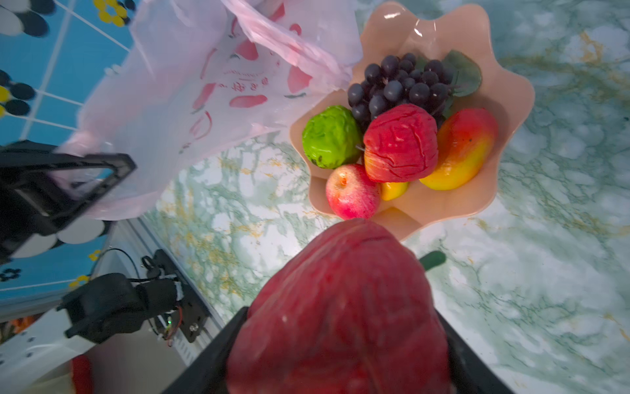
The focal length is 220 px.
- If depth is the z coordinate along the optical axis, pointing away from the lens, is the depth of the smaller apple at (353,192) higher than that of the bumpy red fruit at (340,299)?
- yes
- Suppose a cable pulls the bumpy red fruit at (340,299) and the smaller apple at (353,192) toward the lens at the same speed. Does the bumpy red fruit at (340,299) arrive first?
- yes
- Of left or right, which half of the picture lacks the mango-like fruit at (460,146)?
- left
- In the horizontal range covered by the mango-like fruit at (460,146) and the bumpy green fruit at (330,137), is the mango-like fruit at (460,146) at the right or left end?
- right
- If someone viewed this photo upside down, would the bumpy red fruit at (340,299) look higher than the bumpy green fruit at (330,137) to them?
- yes
